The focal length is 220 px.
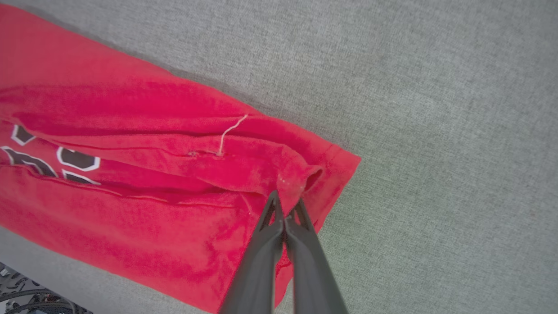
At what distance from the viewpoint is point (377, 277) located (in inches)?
5.49

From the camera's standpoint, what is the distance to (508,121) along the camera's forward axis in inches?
4.90

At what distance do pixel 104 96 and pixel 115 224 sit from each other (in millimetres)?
84

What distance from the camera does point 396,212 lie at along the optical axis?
0.134m

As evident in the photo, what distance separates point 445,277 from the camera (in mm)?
135

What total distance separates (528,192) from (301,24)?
0.561ft

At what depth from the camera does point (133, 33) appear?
5.31 inches

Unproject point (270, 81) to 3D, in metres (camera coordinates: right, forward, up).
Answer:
(-0.005, 0.131, 0.045)

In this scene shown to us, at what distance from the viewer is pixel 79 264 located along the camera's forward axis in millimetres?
174

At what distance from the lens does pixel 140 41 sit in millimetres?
135

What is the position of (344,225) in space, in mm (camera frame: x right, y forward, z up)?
(40, 137, -43)

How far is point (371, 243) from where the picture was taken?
137 mm

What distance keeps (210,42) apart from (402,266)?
18.1cm

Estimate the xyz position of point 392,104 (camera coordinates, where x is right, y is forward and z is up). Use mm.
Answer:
(66, 128, 30)

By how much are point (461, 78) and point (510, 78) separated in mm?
30

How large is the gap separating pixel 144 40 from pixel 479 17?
7.86 inches

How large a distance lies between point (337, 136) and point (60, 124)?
182 mm

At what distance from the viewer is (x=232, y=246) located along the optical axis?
14.3 cm
